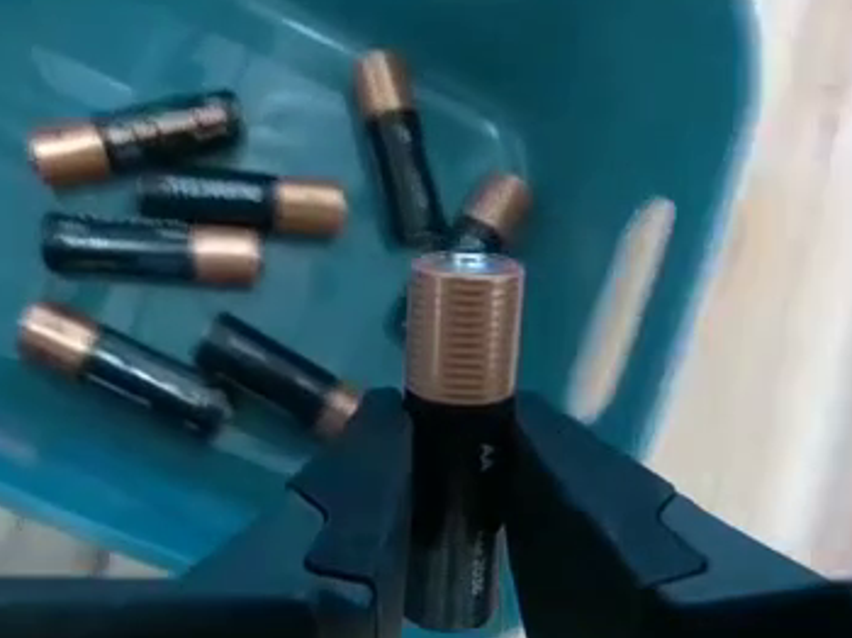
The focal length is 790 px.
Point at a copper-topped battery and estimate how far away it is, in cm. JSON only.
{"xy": [164, 130], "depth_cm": 18.7}
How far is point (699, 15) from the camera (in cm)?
15.1
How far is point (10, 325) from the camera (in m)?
0.181
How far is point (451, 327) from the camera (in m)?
0.095
